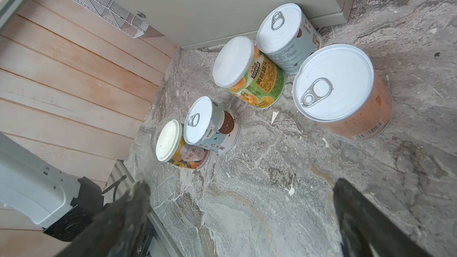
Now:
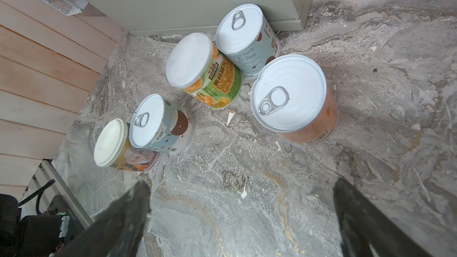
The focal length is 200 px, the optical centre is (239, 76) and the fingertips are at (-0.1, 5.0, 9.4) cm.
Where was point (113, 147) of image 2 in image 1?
[171, 143]
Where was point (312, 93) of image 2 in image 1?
[358, 81]
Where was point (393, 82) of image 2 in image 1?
out of view
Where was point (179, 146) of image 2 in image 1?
[226, 144]
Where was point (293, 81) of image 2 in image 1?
[336, 71]
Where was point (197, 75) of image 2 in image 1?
[240, 74]
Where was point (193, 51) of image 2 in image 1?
[236, 53]
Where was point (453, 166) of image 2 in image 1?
out of view
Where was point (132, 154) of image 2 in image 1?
[186, 151]
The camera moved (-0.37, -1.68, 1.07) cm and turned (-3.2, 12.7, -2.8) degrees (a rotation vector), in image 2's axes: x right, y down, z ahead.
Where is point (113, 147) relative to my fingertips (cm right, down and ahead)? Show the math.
In image 1: (171, 143)
Lens distortion: small
Without the rotation = (171, 143) rotated by (3.2, -12.7, 2.8) degrees = (115, 133)
Parallax in y = 133 - 147 = -14 px
Pixels from centre = 133 - 76 = 57 px
Depth = (focal length * move down - pixels from centre * move ahead) / parallax = (200 * (-1.68) - 57 * 1.07) / (-14) = (-336 - 60.99) / (-14) = -396.99 / (-14) = 28.4 cm
Right of the camera ~ -17.8 cm
Down from the camera ~ 9.3 cm
From the fingertips = (right, down, depth) - fingertips = (-17.8, 9.3, 28.4) - (-0.1, 5.0, 9.4) = (-17.7, 4.3, 19.0) cm
Between the fingers? no
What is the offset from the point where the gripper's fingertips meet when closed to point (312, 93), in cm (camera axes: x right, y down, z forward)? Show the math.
In image 1: (358, 81)
Lens distortion: small
Without the rotation = (358, 81) rotated by (3.2, -12.7, 2.8) degrees = (304, 74)
Parallax in y = 74 - 93 = -19 px
Pixels from centre = 74 - 76 = -2 px
Depth = (focal length * move down - pixels from centre * move ahead) / parallax = (200 * (-1.68) - (-2) * 1.07) / (-19) = (-336 - (-2.14)) / (-19) = -333.86 / (-19) = 17.6 cm
Right of the camera = (x - centre x) * depth / focal length = (312 - 239) * 17.6 / 200 = 6.4 cm
Down from the camera = (y - centre y) * depth / focal length = (93 - 76) * 17.6 / 200 = 1.5 cm
From the fingertips = (right, down, depth) - fingertips = (6.4, 1.5, 17.6) - (-0.1, 5.0, 9.4) = (6.5, -3.5, 8.2) cm
Between the fingers? no
